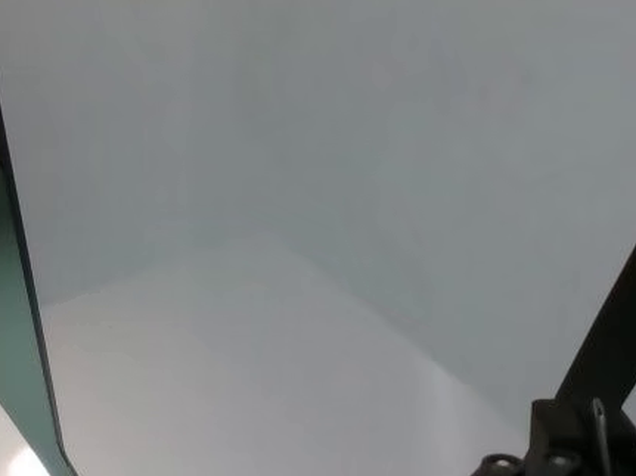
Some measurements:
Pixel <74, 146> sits 19.3 inches from the camera.
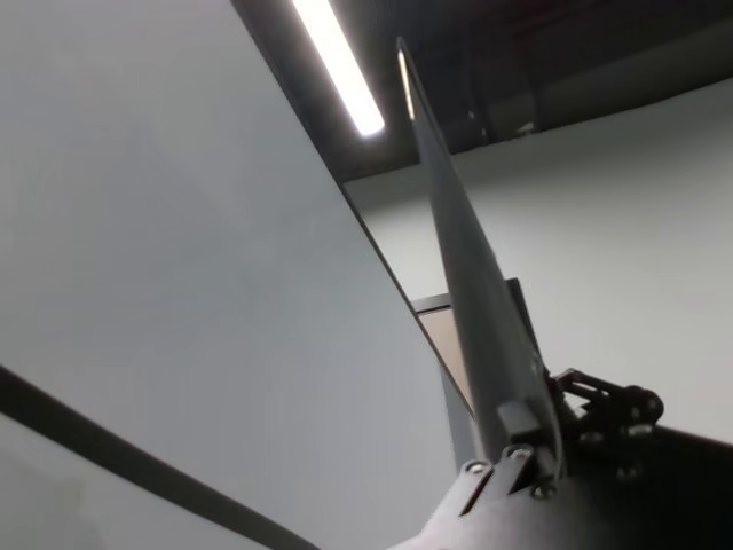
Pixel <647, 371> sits 70.1 inches from the camera.
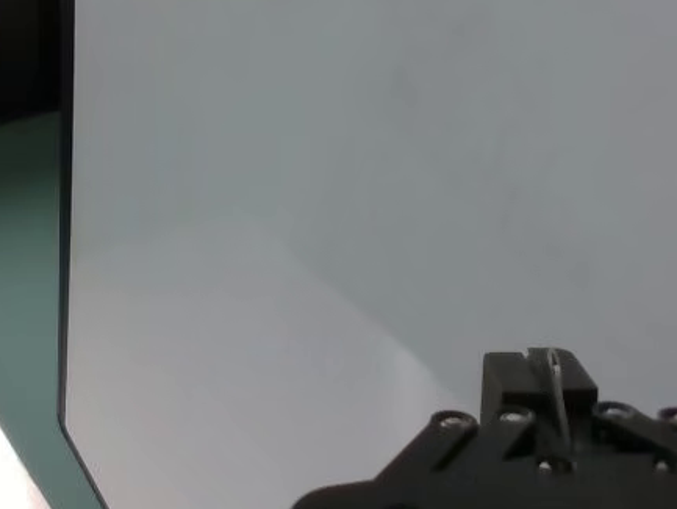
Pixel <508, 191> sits 12.7 inches from the camera.
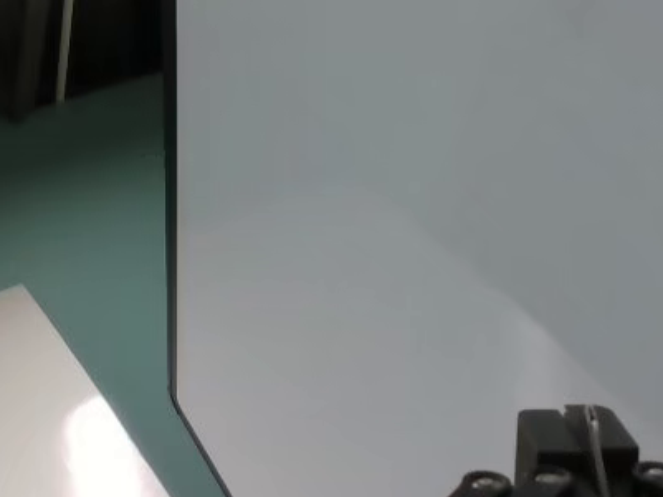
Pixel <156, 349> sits 62.2 inches from the camera.
